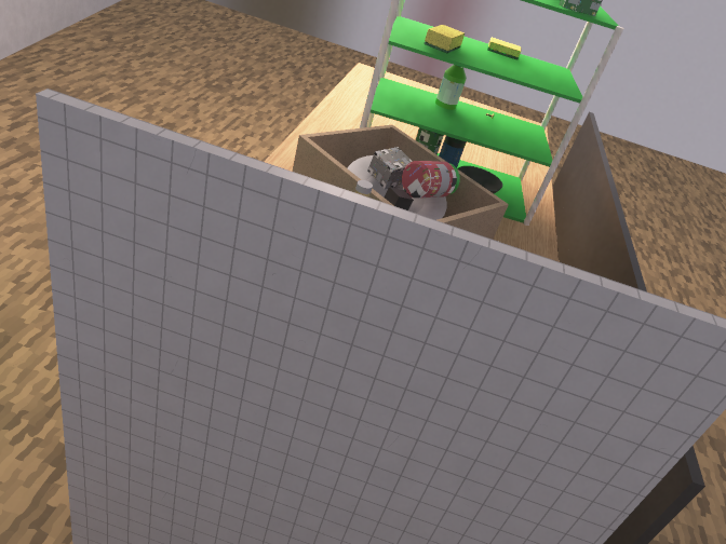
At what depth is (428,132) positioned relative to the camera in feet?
5.39

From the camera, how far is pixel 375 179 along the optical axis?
1.39m

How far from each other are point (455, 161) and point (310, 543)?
1139 millimetres

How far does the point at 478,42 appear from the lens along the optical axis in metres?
1.65

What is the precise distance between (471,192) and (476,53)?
427 mm

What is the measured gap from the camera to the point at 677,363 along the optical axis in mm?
646

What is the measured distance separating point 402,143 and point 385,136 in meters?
0.05

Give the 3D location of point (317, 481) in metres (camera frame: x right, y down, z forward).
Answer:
(-0.070, 0.322, 0.907)

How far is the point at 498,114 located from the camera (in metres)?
1.76

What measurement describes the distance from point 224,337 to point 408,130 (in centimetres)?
137.4

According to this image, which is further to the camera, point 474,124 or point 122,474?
point 474,124

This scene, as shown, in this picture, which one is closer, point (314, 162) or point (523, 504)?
point (523, 504)

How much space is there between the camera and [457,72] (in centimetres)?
163.0

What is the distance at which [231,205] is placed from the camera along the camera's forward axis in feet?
2.19

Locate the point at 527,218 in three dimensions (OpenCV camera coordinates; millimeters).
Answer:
(458, -149, 1631)

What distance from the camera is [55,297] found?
0.82 meters

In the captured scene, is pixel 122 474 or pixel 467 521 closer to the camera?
pixel 467 521
